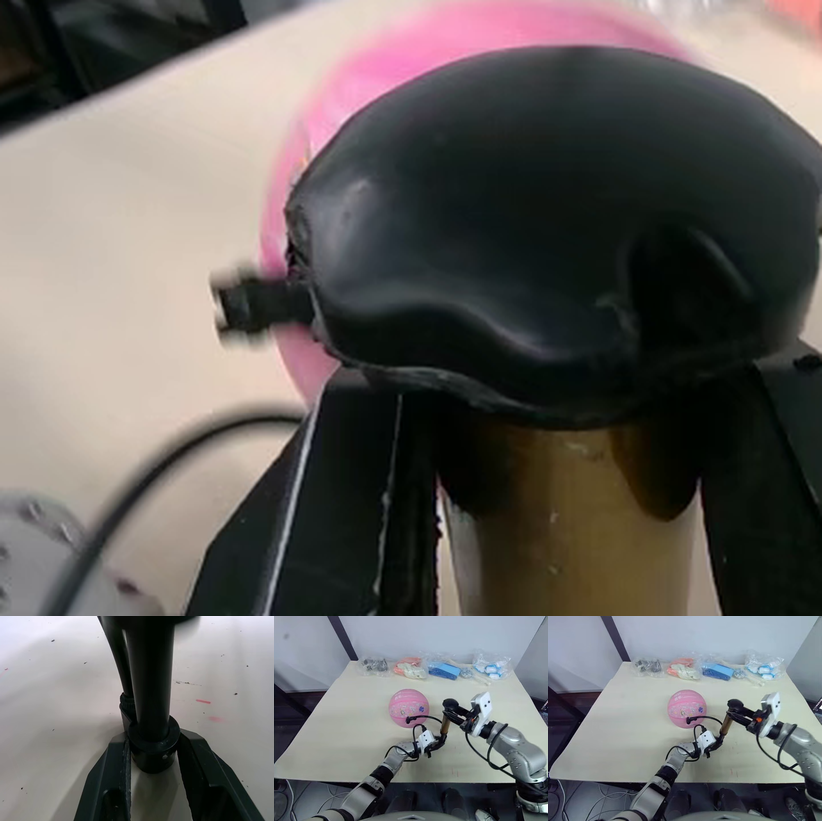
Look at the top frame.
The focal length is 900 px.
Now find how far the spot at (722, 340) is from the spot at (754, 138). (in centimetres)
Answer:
1.9 cm.
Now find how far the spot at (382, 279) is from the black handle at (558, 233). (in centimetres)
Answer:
1.3 cm.
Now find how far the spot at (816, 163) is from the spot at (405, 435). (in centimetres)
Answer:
4.3 cm.
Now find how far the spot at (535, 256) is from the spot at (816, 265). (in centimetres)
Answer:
2.4 cm.
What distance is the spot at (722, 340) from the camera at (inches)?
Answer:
2.5 in.
